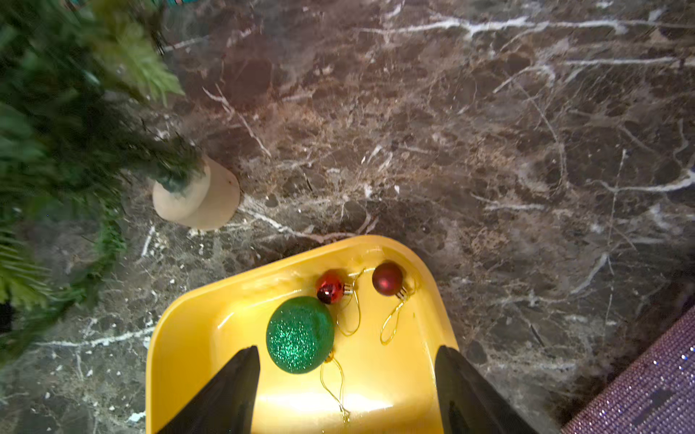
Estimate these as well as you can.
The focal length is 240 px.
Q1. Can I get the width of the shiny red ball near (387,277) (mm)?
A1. 26

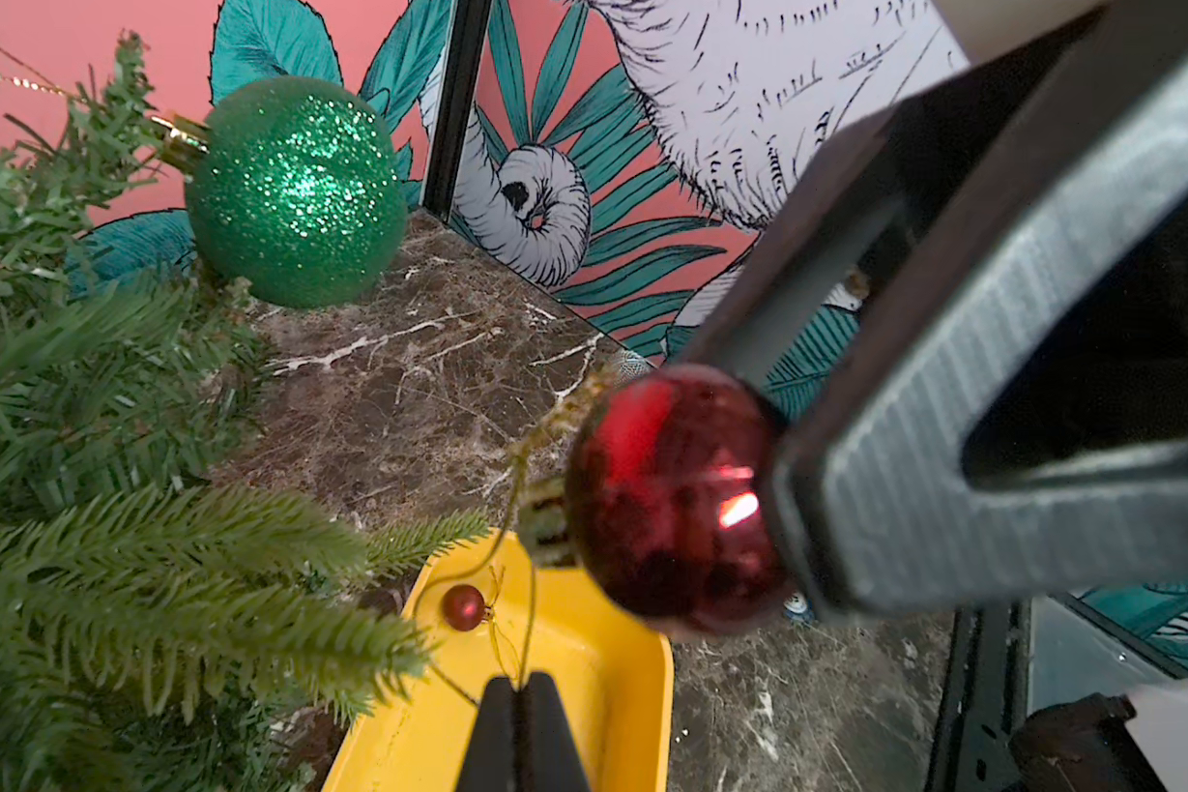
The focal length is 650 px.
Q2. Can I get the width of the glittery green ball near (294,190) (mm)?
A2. 51

